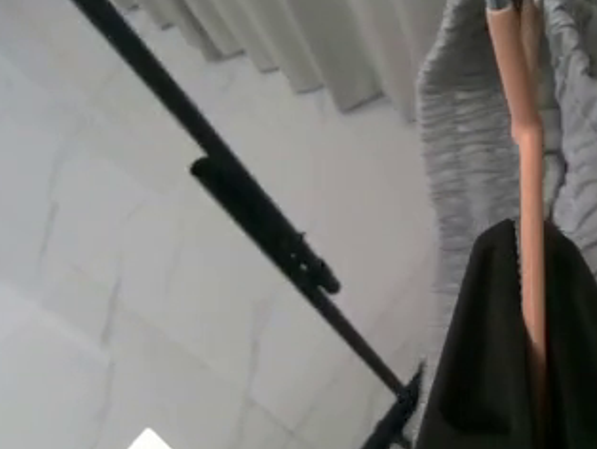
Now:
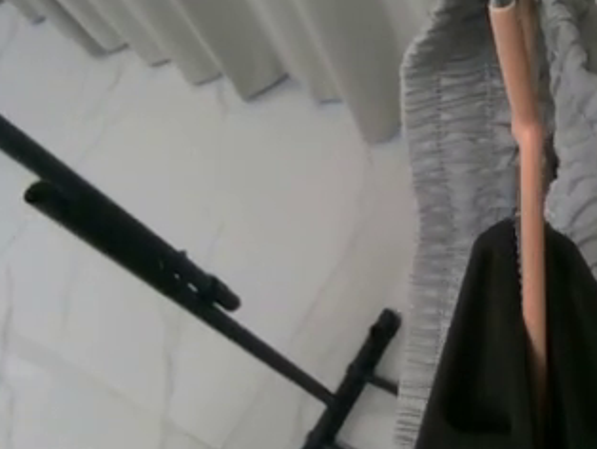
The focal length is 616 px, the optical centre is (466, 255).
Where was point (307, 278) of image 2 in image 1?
[388, 278]
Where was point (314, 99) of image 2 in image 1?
[404, 118]
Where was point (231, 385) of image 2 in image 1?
[310, 370]
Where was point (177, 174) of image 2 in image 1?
[276, 172]
